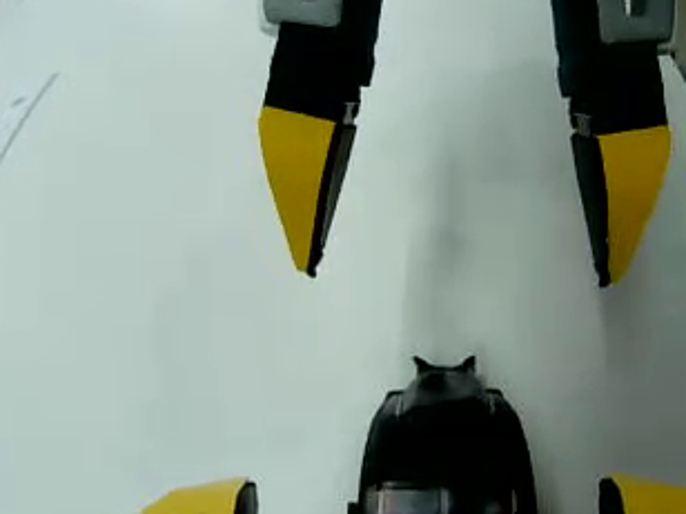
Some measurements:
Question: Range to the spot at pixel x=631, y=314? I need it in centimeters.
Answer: 18.5 centimeters

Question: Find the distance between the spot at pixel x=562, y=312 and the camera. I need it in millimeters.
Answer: 193 millimeters

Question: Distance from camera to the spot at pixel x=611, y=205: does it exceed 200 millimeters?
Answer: Nope

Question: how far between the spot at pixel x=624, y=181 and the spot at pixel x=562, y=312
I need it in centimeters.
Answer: 10.3 centimeters

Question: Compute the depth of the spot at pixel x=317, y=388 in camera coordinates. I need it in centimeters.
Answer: 19.8 centimeters

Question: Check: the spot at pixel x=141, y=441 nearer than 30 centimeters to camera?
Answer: Yep

